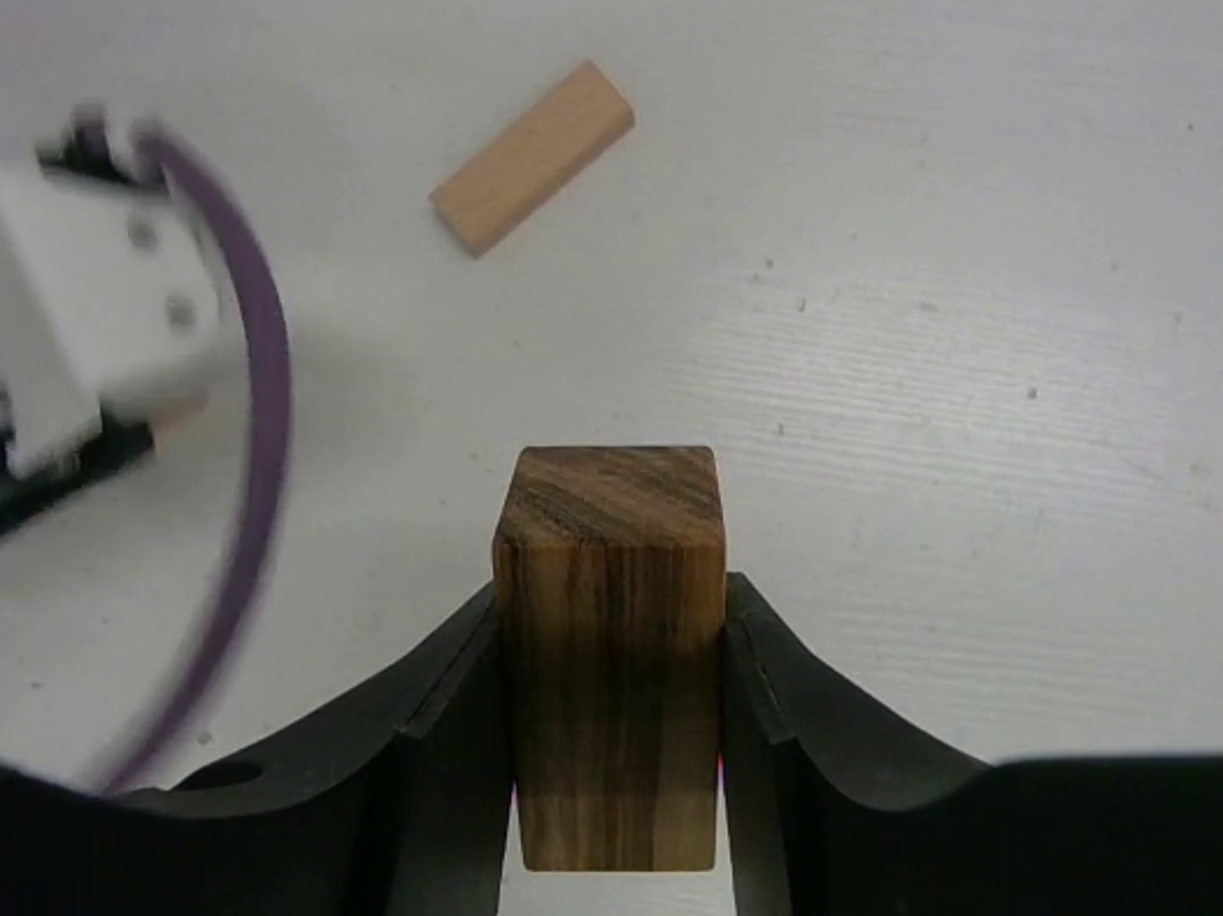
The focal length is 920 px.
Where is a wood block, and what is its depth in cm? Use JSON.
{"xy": [610, 545], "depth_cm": 11.6}
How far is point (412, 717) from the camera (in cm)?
8.9
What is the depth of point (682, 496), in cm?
12.7
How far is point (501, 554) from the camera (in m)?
0.117
